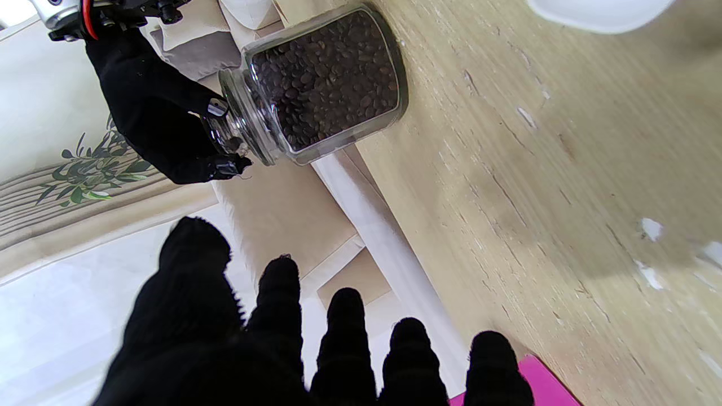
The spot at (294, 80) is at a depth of 24 centimeters.
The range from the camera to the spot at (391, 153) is 44 centimeters.
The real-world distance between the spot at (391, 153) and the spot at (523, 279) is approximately 24 centimeters.
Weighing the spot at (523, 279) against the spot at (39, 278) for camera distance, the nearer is the spot at (523, 279).
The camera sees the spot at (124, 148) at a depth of 73 centimeters.
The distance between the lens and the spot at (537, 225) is 21 centimeters.
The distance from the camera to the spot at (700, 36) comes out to 9 centimeters.
